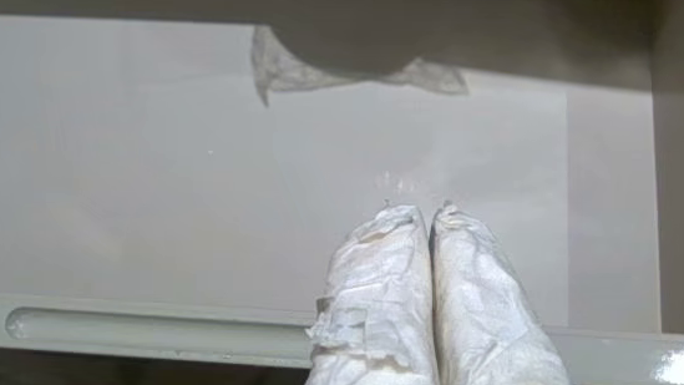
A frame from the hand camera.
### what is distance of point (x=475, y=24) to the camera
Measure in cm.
About 54.3 centimeters.

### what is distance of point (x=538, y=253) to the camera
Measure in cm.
Depth: 48.0 centimeters.

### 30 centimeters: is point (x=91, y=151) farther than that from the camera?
yep

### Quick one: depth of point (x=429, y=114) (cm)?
Around 52.0 centimeters.

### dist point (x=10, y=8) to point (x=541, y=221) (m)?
About 0.379 meters, straight-line.

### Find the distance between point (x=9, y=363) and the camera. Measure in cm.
Around 28.4 centimeters.

